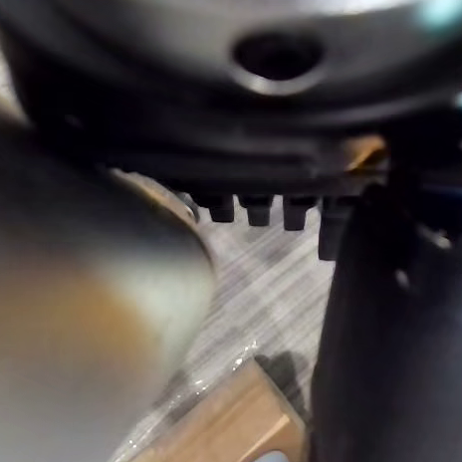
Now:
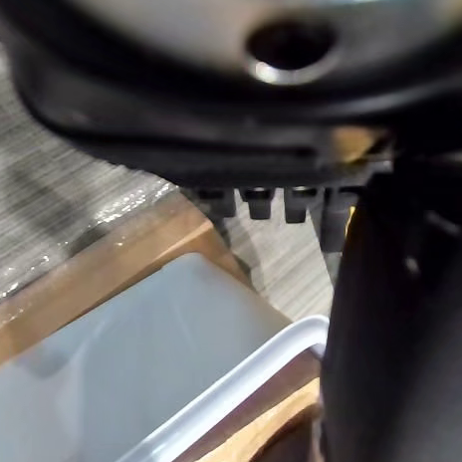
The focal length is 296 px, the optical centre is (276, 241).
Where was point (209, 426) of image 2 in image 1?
out of view
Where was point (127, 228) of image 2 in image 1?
[218, 388]
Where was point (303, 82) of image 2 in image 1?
moved
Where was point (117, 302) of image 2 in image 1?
out of view
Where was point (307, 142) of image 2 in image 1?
on the gripper
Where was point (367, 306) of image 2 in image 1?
on the gripper
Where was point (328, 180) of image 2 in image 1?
on the gripper
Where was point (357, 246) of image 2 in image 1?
on the gripper
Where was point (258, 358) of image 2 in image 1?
out of view
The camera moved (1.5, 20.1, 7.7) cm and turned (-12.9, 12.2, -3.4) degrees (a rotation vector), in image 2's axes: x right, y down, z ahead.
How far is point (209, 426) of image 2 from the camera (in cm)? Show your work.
Same point in image 1: out of view, so can't triangulate
Depth by eye ≈ 30.3 cm
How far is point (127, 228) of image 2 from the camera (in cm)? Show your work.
Same point in image 1: (218, 388)
Lens distortion: small
With the camera's turn undone = (218, 388) rotated by (12.9, -12.2, 3.4) degrees = (149, 313)
Disparity in y = 313 - 228 = 85 px
Pixels from centre = 313 - 241 = 72 px
Depth = (focal length * move down - pixels from centre * move ahead) / disparity = (296 * 20.1 - 72 * 7.7) / 85 = (5949.6 - 554.4) / 85 = 5395.2 / 85 = 63.5 cm
